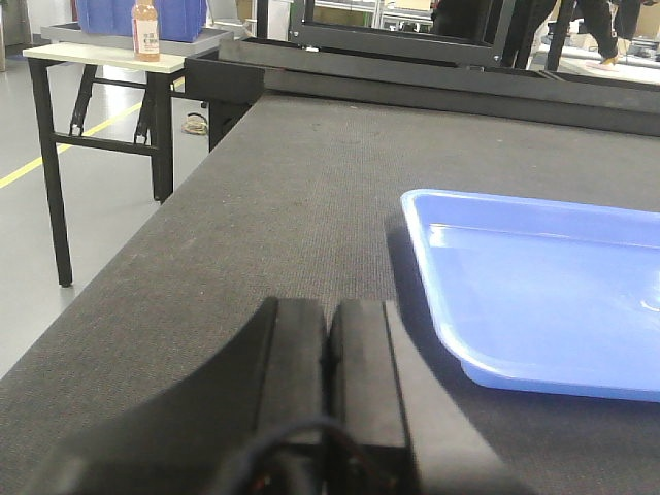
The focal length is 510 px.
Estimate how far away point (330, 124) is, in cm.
83.7
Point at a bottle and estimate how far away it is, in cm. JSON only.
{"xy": [145, 29], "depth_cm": 125.3}
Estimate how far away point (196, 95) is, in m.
1.06
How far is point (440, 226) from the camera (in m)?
0.51
